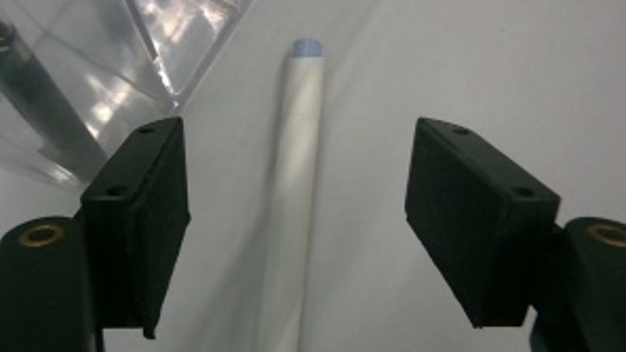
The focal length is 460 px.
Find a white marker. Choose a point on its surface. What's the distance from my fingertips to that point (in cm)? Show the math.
Where the fingertips would meet: pixel (308, 181), depth ≈ 11.2 cm
White marker: pixel (296, 152), depth ≈ 14.9 cm
Forward = object depth - fingertip depth = 14.9 - 11.2 = 3.7 cm
Right of the fingertips ≈ -0.1 cm
Down from the fingertips ≈ -0.9 cm
Total distance = √(forward² + right² + down²) = √(3.7² + (-0.1)² + (-0.9)²) = 3.8 cm
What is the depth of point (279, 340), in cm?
13.8
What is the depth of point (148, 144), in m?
0.09
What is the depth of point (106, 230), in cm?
7.4
